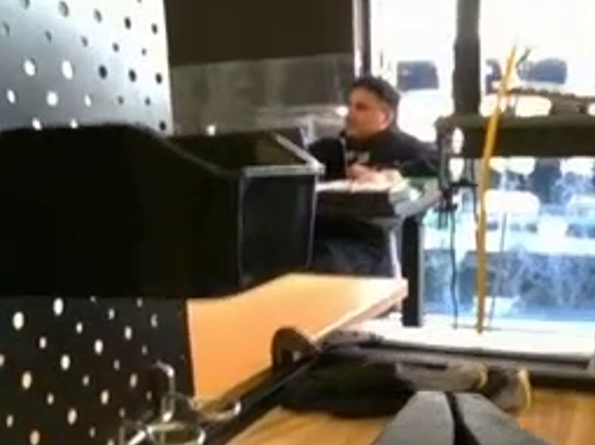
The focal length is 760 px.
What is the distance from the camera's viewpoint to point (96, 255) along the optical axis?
241mm

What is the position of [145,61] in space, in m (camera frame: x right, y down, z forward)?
(-0.078, -0.082, 0.411)

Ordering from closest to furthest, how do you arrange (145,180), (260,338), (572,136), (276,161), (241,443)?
1. (145,180)
2. (276,161)
3. (241,443)
4. (260,338)
5. (572,136)

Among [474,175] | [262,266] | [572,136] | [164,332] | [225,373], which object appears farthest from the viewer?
[474,175]

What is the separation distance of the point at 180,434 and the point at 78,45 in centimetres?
20.7

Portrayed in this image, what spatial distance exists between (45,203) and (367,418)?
19.95 inches

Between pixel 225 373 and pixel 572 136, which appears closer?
pixel 225 373

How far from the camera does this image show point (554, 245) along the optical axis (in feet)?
11.219

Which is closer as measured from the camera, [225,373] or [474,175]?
[225,373]

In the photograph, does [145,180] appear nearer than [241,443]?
Yes

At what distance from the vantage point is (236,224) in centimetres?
23.1

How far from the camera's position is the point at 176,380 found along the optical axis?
1.432 ft

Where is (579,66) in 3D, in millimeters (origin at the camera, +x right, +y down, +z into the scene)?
(1186, -651, 3148)

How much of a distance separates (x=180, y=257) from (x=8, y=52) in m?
0.137

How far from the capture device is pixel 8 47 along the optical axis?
313 millimetres

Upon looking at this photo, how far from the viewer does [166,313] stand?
43.0 cm

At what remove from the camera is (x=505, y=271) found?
3.488 metres

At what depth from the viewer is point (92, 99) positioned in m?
0.366

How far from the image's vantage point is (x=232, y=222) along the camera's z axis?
23.0 centimetres

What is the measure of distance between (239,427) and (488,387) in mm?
239

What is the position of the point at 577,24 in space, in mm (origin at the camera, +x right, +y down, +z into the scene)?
(1167, -819, 3137)

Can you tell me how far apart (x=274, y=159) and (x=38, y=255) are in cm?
10.2

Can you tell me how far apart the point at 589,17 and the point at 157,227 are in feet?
10.717
